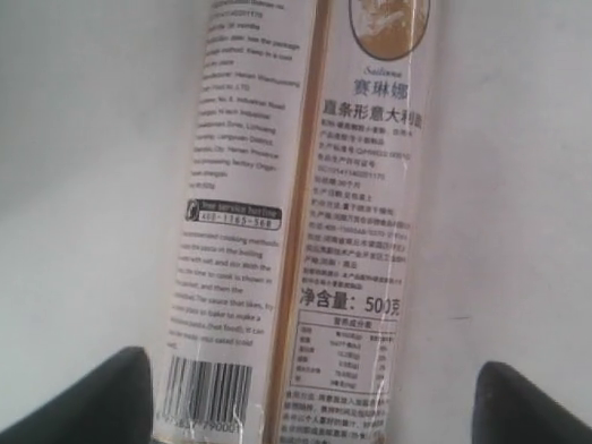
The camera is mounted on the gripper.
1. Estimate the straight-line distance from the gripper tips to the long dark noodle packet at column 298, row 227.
about 3.4 in
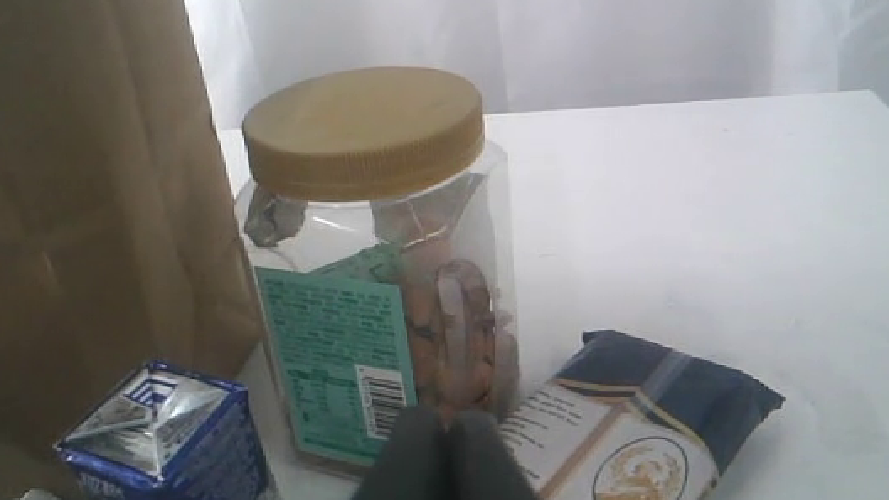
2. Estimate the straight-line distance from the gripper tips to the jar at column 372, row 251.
about 8.1 in
